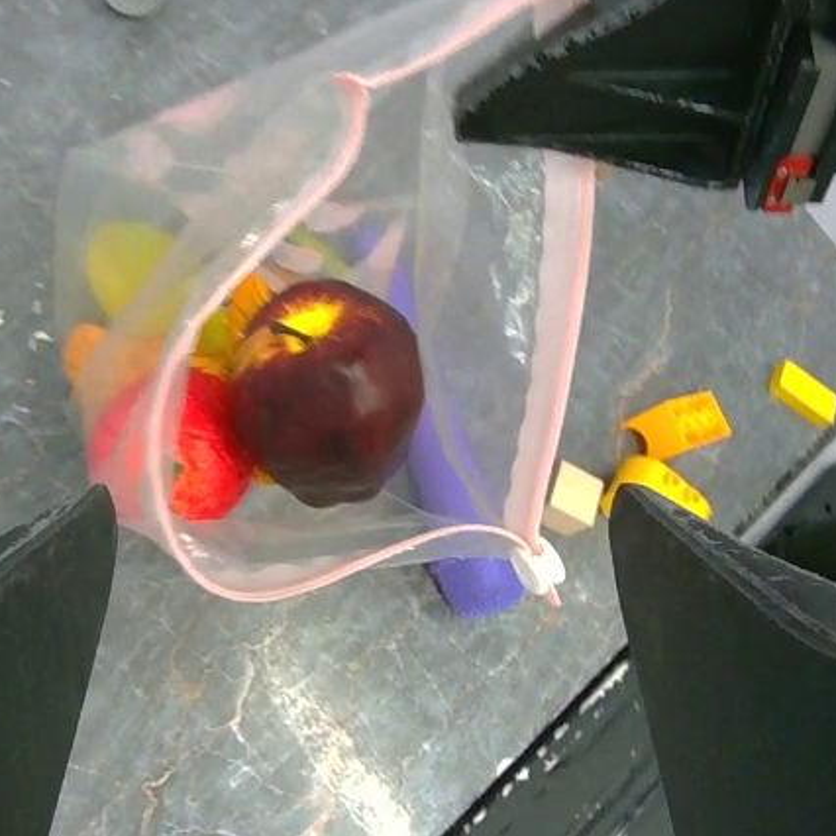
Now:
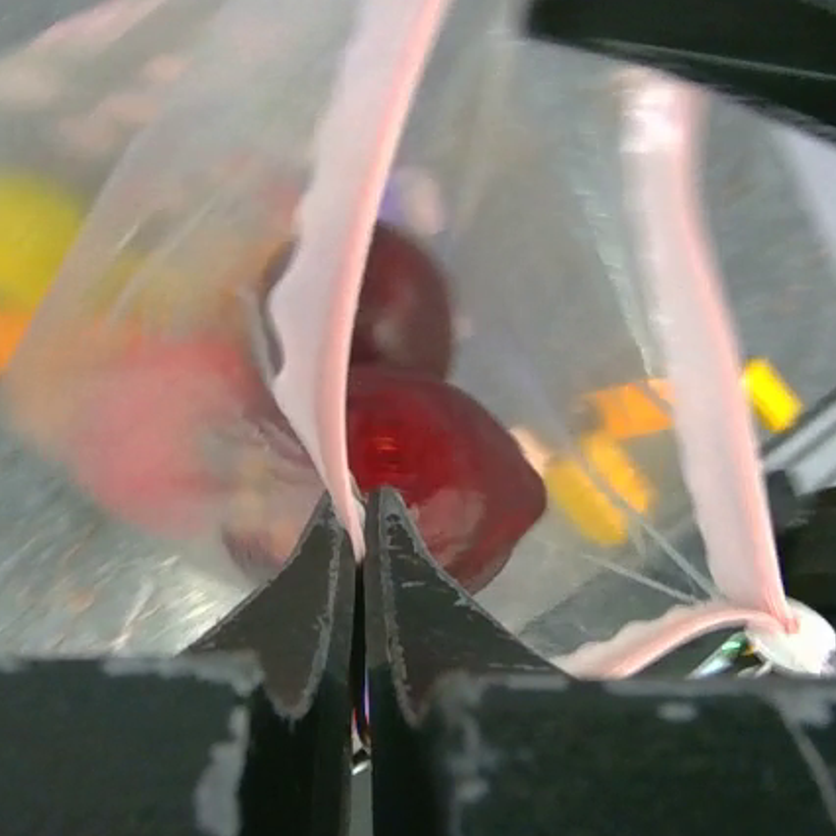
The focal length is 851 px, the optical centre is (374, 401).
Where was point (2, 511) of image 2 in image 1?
[111, 620]
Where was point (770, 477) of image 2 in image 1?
[832, 466]
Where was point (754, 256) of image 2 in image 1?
[762, 267]
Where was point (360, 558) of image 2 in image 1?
on the gripper
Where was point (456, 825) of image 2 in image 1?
on the gripper
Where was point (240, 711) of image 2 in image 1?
on the gripper
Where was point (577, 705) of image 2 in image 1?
on the gripper
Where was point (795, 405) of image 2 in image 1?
out of view
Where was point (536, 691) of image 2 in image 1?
on the gripper
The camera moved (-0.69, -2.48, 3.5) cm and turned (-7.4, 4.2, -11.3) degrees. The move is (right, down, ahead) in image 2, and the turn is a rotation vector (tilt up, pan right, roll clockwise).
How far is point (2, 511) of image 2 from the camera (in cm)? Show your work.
Match in image 1: (111, 620)
Lens distortion: small
Corrected for the turn = (111, 620) rotated by (7.4, -4.2, 11.3) degrees = (20, 449)
Parallax in y = 449 - 511 = -62 px
Pixels from centre = 449 - 401 = 48 px
Depth = (focal length * move down - pixels from centre * move ahead) / parallax = (851 * (-2.48) - 48 * 3.5) / (-62) = (-2110.48 - 168) / (-62) = -2278.48 / (-62) = 36.7 cm
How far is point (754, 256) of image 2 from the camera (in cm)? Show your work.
Match in image 1: (762, 267)
Lens distortion: small
Corrected for the turn = (762, 267) rotated by (7.4, -4.2, 11.3) degrees = (726, 231)
Parallax in x = 726 - 754 = -28 px
Pixels from centre = 726 - 374 = 352 px
Depth = (focal length * move right - pixels from centre * move ahead) / parallax = (851 * (-0.69) - 352 * 3.5) / (-28) = (-587.19 - 1232) / (-28) = -1819.19 / (-28) = 65.0 cm
